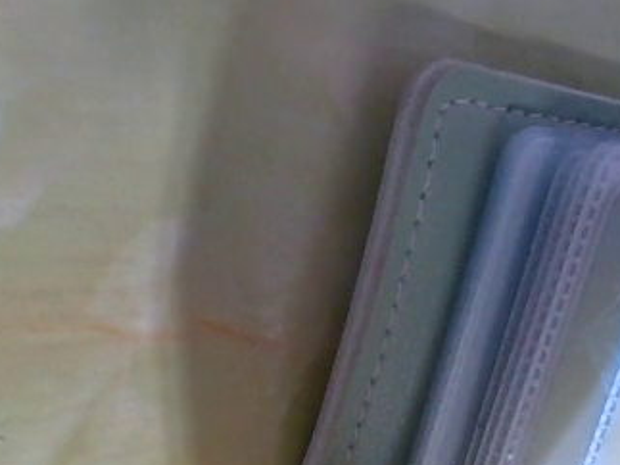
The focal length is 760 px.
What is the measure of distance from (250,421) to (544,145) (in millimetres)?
43

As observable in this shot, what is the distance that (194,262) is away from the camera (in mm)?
72

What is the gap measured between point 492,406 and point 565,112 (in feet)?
0.115

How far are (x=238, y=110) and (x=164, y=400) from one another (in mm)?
30

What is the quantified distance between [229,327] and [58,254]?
0.019 metres

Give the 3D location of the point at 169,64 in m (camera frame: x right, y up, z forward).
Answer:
(-0.012, 0.014, 0.065)

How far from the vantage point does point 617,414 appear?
0.324 feet

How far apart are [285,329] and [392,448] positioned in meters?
0.021

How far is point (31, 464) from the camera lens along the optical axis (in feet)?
0.229

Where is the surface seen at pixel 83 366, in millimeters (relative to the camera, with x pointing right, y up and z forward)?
(-21, -12, 69)

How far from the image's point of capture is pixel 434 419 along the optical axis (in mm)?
86

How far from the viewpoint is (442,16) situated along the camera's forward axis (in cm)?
7.9

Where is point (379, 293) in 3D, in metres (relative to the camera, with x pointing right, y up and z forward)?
(0.007, -0.006, 0.080)

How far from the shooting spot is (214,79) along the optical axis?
0.068m

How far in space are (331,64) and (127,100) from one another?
0.066 feet

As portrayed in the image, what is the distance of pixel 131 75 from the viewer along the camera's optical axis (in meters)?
0.064

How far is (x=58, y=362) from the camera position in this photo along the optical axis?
68 mm

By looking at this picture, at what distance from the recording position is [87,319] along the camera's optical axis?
0.068 m
